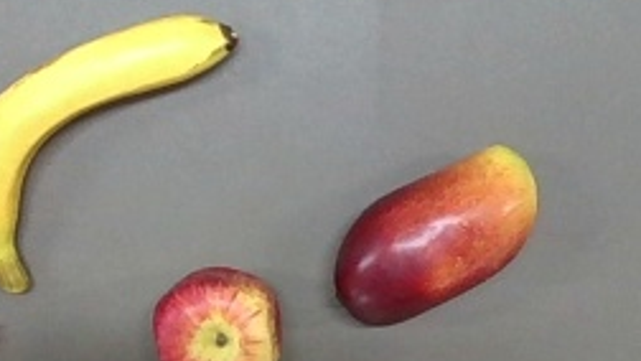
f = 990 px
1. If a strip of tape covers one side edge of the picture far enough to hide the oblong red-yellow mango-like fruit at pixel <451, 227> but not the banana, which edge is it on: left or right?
right
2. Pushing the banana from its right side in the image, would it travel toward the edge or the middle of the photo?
the edge
